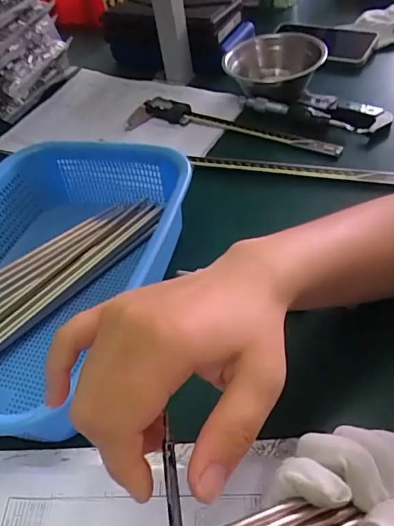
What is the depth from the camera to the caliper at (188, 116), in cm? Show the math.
Opposite edges: (127, 119), (343, 148)
Physical size parallel to the image plane ~ 27.4 cm
Size in pixels = sqrt((343 - 127)**2 + (148 - 119)**2) = 218 px
Focal length ~ 460 px
Distance from the camera = focal length * physical size / size in pixels = 460 * 27.4 / 218 = 57.8 cm
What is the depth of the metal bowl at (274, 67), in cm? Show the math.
Opposite edges: (222, 60), (326, 60)
Physical size parallel to the image plane ~ 14.1 cm
Size in pixels = 326 - 222 = 104 px
Distance from the camera = focal length * physical size / size in pixels = 460 * 14.1 / 104 = 62.4 cm
